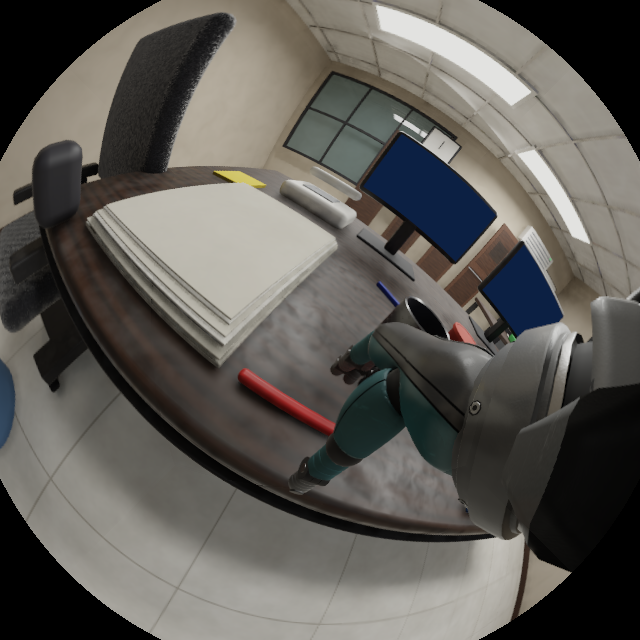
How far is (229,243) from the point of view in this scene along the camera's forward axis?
253mm

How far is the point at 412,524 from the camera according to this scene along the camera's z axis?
14.8 centimetres

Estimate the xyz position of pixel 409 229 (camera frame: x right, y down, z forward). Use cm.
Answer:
(31.4, -31.8, 66.5)

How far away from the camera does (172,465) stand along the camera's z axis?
0.529 metres

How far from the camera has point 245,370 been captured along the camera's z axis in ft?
0.586

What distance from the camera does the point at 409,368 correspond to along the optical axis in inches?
2.94

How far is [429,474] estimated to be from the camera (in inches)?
8.10

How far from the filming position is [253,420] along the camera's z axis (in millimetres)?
164

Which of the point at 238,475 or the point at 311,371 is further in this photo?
the point at 311,371

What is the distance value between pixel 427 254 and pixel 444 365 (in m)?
3.800

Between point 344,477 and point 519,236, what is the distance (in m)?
4.505

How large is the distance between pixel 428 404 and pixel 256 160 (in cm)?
442.7

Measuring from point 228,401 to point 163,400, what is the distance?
0.187ft

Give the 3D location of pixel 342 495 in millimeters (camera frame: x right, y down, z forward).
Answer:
(21, 160, 150)

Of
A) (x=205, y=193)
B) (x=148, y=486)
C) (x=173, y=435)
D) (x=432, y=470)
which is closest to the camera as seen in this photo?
(x=173, y=435)

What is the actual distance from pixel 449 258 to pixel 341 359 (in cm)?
70.8

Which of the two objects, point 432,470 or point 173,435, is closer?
point 173,435

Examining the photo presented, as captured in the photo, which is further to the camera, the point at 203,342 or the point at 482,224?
the point at 482,224

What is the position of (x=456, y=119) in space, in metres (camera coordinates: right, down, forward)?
(2.205, -3.239, 1.862)

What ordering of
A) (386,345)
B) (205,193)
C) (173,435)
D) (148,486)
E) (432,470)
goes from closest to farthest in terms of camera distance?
(386,345), (173,435), (432,470), (205,193), (148,486)

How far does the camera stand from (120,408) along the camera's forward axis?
1.741 ft

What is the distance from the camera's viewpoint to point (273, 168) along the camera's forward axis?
3407mm

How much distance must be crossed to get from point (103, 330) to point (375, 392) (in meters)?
0.230
